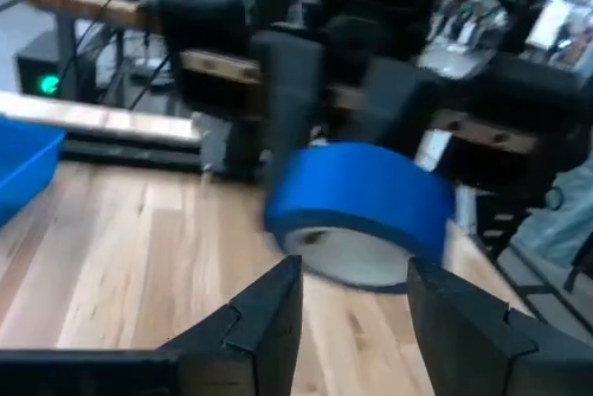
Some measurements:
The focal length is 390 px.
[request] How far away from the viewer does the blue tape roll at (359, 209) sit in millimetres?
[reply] 112mm.
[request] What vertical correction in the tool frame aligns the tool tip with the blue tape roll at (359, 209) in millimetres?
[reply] 18mm up.
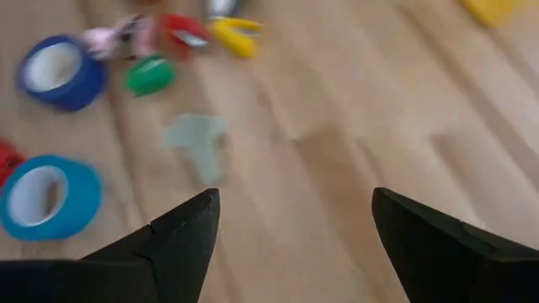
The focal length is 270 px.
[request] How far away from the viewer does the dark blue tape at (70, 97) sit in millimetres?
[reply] 224mm.
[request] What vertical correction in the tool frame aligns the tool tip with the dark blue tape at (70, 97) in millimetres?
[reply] 20mm up.
